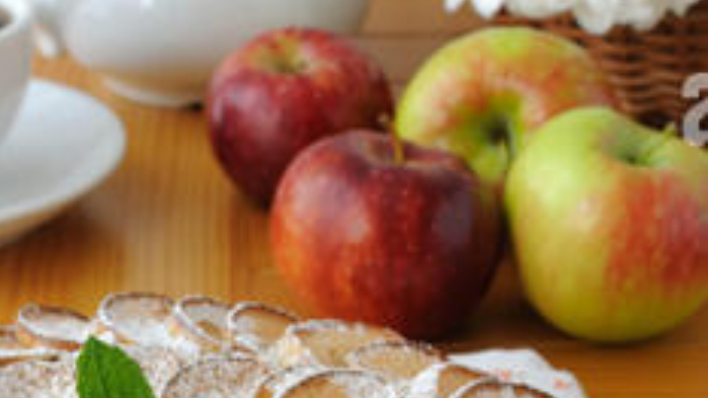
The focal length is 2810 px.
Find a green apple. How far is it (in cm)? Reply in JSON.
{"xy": [496, 95], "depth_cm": 92.0}
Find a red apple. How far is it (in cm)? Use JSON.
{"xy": [387, 232], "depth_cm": 84.7}
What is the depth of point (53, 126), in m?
0.962
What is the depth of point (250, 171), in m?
0.940
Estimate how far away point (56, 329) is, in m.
0.753
